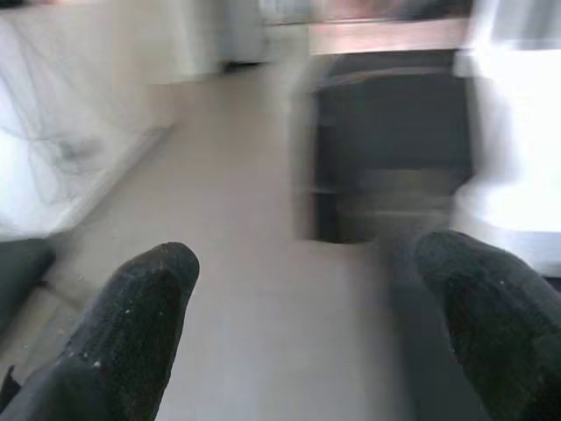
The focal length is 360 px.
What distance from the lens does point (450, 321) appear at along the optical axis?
83 millimetres

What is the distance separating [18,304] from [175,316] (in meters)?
0.917

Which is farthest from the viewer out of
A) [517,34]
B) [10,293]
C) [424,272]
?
[10,293]

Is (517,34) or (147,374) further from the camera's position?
(517,34)

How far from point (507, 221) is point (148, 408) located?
28.8 centimetres

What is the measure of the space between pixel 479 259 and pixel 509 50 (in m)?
0.581

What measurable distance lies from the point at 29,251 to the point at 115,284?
37.96 inches

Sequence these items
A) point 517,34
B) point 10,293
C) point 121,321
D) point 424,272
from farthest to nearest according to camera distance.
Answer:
point 10,293 > point 517,34 > point 424,272 > point 121,321

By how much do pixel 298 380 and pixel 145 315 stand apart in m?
0.899

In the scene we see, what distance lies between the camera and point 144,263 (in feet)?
0.263

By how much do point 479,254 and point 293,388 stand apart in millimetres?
885

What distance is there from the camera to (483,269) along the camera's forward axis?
0.243 ft

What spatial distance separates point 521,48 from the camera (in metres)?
0.509

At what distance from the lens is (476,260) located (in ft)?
0.254

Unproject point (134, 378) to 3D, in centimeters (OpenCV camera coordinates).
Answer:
(-2.8, 3.2, 6.6)

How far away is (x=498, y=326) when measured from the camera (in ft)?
0.224

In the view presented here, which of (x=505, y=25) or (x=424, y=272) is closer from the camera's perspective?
(x=424, y=272)

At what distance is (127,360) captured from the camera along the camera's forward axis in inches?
2.50

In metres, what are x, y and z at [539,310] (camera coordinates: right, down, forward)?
(0.045, 0.018, 0.062)

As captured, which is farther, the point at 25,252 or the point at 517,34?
the point at 25,252

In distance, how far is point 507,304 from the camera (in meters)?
0.067

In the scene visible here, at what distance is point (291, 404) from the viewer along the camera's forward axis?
82.4 centimetres

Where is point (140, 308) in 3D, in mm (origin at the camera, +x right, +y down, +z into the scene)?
(-28, 19, 69)
